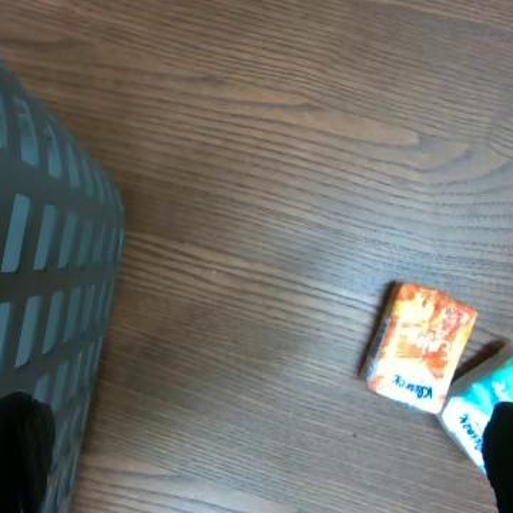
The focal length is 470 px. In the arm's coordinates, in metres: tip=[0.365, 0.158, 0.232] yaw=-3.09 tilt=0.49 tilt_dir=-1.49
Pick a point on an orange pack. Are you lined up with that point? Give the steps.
Orange pack: at (428, 321)
Where the gripper would land: (267, 317)
Gap right in the picture ≈ 0.106 m
Gap up in the picture ≈ 0.002 m
Picture right, in the arm's axes = (cos(yaw), sin(yaw)) = (cos(-3.09), sin(-3.09)) = (-0.999, -0.052)
Picture up, in the arm's axes = (-sin(yaw), cos(yaw)) = (0.052, -0.999)
Move = gap right × picture right + gap up × picture up = 0.106 × (-0.999, -0.052) + 0.002 × (0.052, -0.999) = (-0.106, -0.008) m
New position = tip + move = (0.365, 0.158) + (-0.106, -0.008) = (0.259, 0.150) m
Distance to move = √((-0.106)² + (-0.008)²) = 0.106 m
Lined up (within 0.02 m)? 0.106 ≥ 0.02, so no
